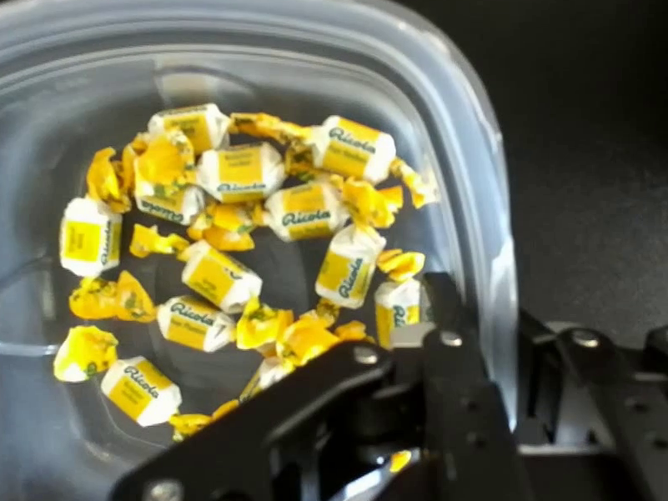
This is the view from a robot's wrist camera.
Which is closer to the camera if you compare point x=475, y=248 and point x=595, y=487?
point x=595, y=487
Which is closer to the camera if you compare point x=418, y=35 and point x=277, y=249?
point x=418, y=35
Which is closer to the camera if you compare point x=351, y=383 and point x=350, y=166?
point x=351, y=383
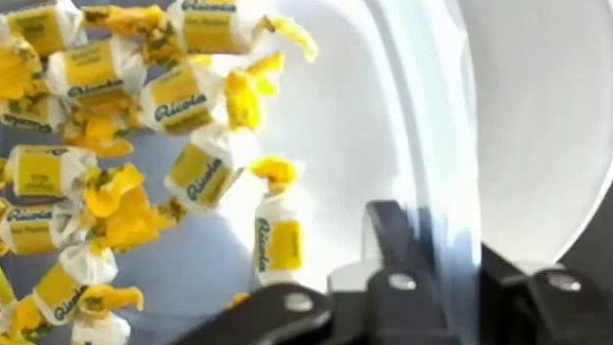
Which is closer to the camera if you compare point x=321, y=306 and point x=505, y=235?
point x=321, y=306
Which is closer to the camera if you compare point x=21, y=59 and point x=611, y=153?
point x=21, y=59
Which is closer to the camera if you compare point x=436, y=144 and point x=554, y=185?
point x=436, y=144
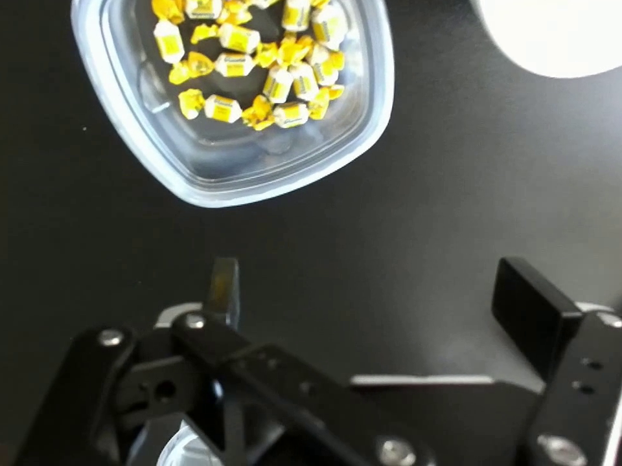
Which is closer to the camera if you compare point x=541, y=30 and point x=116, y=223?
point x=541, y=30
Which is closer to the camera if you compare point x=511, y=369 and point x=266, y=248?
point x=266, y=248
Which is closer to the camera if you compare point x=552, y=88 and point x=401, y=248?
point x=552, y=88
